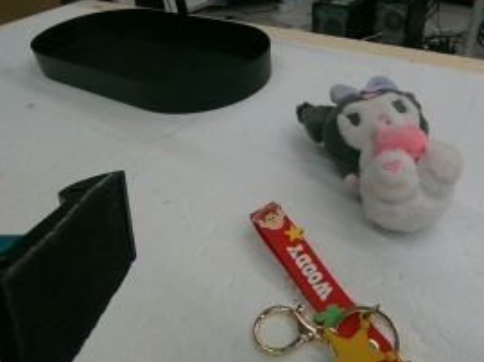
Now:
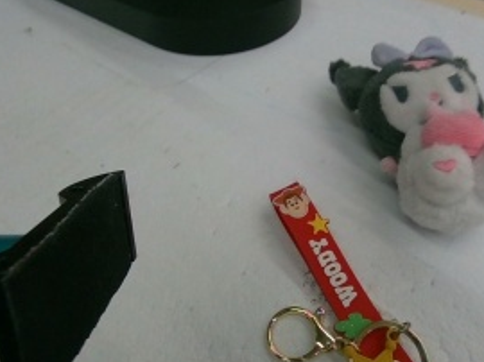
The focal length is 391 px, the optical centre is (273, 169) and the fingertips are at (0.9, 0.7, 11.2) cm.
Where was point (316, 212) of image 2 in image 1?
[291, 223]
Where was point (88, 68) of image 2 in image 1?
[85, 131]
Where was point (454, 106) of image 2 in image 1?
[399, 123]
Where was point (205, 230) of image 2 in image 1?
[194, 252]
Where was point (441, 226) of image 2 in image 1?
[401, 223]
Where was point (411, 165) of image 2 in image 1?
[367, 173]
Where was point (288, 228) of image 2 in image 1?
[267, 239]
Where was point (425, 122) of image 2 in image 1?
[375, 137]
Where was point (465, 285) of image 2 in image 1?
[429, 275]
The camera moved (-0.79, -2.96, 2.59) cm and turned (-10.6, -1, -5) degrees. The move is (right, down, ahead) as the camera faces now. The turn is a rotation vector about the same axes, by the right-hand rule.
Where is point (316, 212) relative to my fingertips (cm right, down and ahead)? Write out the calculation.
In image 1: (291, 223)
Lens distortion: small
With the camera's turn undone = (291, 223) rotated by (10.6, 1, 5) degrees = (296, 152)
Parallax in y = 152 - 212 = -60 px
Pixels from centre = 152 - 169 = -17 px
Depth = (focal length * move down - pixels from centre * move ahead) / parallax = (391 * (-2.96) - (-17) * 2.59) / (-60) = (-1157.36 - (-44.03)) / (-60) = -1113.33 / (-60) = 18.6 cm
Right of the camera = (x - centre x) * depth / focal length = (316 - 273) * 18.6 / 391 = 2.0 cm
Down from the camera = (y - centre y) * depth / focal length = (212 - 169) * 18.6 / 391 = 2.0 cm
Offset = (right, down, depth) - fingertips = (2.0, 2.0, 18.6) - (0.9, 0.7, 11.2) = (1.1, 1.3, 7.4) cm
Between the fingers? no
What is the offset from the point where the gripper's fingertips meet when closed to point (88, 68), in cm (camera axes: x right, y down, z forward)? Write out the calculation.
In image 1: (85, 131)
Lens distortion: small
With the camera's turn undone = (85, 131) rotated by (10.6, 1, 5) degrees = (93, 40)
Parallax in y = 40 - 68 = -28 px
Pixels from centre = 40 - 169 = -129 px
Depth = (focal length * move down - pixels from centre * move ahead) / parallax = (391 * (-2.96) - (-129) * 2.59) / (-28) = (-1157.36 - (-334.11)) / (-28) = -823.25 / (-28) = 29.4 cm
Right of the camera ~ -14.1 cm
Down from the camera ~ -7.7 cm
Offset = (right, down, depth) - fingertips = (-14.1, -7.7, 29.4) - (0.9, 0.7, 11.2) = (-15.0, -8.4, 18.2) cm
Between the fingers? no
